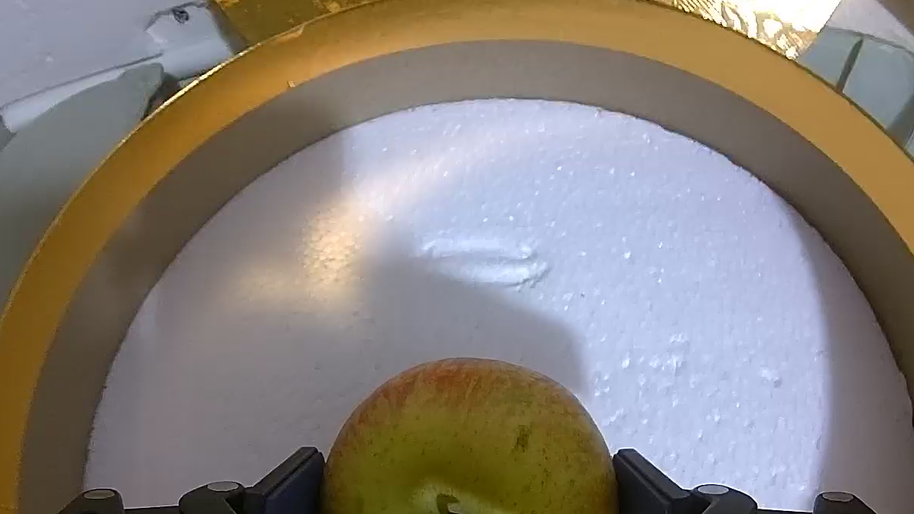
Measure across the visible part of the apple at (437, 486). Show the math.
Real span ≈ 6.3 cm
Opposite edges: (322, 487), (615, 485)
Span in the image = √((615 − 322)² + (487 − 485)²) = 293 px
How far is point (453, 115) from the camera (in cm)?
25.1
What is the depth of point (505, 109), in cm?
24.8
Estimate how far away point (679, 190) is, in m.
0.222
